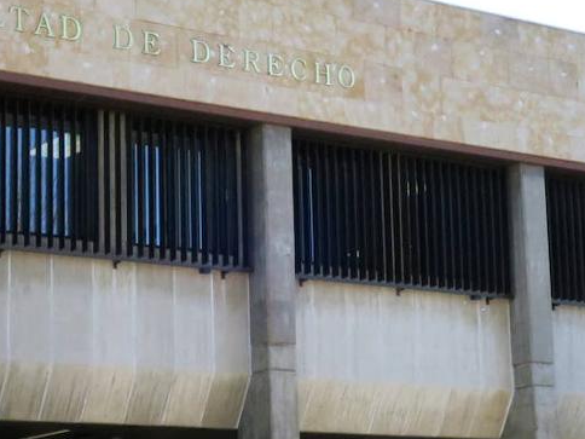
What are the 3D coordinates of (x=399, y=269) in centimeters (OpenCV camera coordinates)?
(138, 64, 2086)

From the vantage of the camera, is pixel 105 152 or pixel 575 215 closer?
pixel 105 152

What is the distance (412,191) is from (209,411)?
4329mm

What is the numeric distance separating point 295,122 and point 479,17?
11.9 feet

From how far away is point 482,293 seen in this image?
2144 centimetres

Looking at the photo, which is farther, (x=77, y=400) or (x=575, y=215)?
(x=575, y=215)

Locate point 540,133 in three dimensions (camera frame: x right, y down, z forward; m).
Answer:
(3.37, -1.16, 22.15)

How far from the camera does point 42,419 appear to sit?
1780 centimetres

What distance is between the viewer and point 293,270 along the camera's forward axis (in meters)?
19.4

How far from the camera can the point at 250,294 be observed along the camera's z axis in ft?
63.6

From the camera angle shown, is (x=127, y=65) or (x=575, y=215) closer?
(x=127, y=65)

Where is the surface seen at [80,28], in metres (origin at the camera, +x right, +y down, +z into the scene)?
(-2.42, -2.18, 18.46)

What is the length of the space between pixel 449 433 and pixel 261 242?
151 inches

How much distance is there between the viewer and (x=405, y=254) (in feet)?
68.9

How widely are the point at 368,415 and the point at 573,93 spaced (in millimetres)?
5698

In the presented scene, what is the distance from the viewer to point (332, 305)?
65.6 ft

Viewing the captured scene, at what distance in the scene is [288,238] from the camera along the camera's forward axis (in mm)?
19462

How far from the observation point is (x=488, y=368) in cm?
2133

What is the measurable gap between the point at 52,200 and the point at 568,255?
7.76 meters

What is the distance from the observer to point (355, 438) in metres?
21.5

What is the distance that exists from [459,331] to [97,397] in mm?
5359
